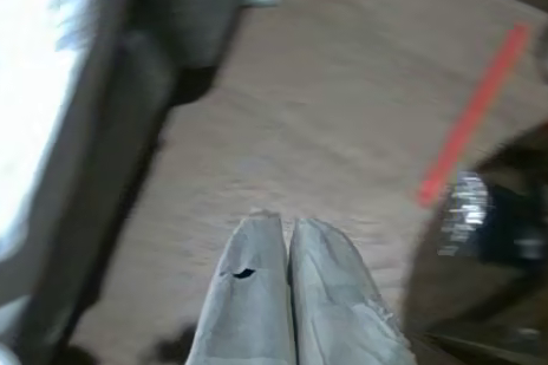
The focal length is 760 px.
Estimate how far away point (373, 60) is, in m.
0.892
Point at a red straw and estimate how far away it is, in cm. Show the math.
Pixel: (508, 54)
Edges: (421, 205), (525, 25)
Apparent span = √((525 - 421)² + (205 - 25)²) = 208 px
True span ≈ 24.4 cm
Depth = focal length · true span / apparent span = 760 · 24.4 / 208 = 89.2 cm
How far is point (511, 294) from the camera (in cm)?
87.4
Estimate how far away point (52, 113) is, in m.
0.356
